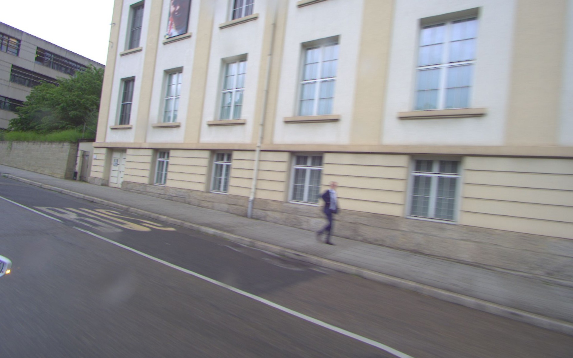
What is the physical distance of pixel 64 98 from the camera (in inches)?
1051

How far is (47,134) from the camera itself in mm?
28199

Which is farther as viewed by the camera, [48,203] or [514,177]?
[48,203]

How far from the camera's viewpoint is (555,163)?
7552 mm

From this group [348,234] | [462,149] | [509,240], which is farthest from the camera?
[348,234]

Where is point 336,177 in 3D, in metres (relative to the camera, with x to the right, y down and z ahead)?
(1.75, -0.33, 10.63)

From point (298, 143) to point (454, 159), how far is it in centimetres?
544

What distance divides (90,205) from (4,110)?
45.2 meters

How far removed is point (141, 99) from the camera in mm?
17589

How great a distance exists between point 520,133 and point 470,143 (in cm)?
115

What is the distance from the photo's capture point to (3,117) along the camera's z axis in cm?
4058

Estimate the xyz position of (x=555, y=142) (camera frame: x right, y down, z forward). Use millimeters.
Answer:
(6913, -1116, 7596)

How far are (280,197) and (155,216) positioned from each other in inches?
182

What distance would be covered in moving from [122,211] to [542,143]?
44.3 feet

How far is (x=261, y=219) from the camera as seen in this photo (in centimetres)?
1212

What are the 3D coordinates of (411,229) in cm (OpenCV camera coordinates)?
(383, 128, 912)

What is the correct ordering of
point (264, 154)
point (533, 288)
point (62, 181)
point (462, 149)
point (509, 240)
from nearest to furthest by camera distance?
point (533, 288) < point (509, 240) < point (462, 149) < point (264, 154) < point (62, 181)

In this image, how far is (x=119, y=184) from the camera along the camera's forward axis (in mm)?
18716

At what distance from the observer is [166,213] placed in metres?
10.9

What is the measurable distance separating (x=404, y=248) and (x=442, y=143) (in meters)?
3.30

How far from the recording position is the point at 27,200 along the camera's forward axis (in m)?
10.2

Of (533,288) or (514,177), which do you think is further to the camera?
(514,177)
